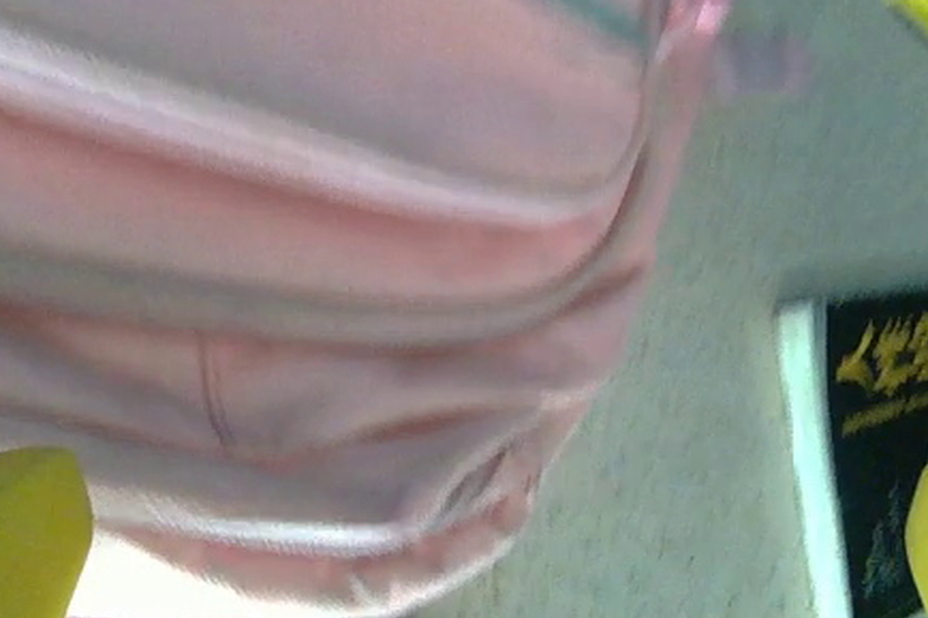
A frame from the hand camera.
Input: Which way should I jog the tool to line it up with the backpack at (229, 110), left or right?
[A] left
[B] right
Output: A
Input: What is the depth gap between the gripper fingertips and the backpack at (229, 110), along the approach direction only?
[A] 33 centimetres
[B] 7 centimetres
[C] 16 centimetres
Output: B
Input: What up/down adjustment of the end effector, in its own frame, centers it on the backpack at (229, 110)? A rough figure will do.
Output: 2 centimetres up
